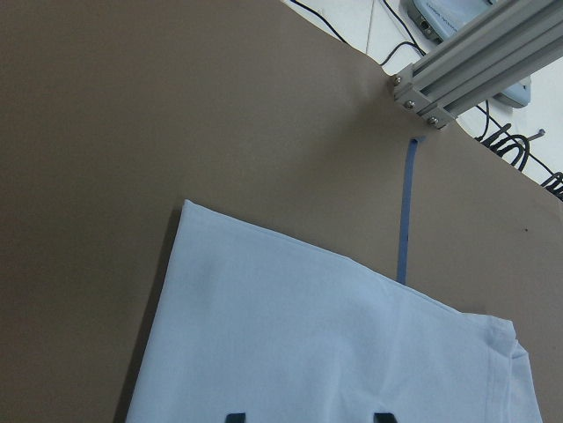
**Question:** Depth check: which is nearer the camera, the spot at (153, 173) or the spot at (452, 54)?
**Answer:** spot at (153, 173)

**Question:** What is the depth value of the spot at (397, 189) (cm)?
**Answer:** 36.5

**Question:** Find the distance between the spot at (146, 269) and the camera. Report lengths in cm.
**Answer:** 23.0

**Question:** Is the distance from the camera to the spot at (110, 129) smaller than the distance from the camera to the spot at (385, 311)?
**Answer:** yes

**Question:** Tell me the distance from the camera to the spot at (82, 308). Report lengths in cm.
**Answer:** 20.7

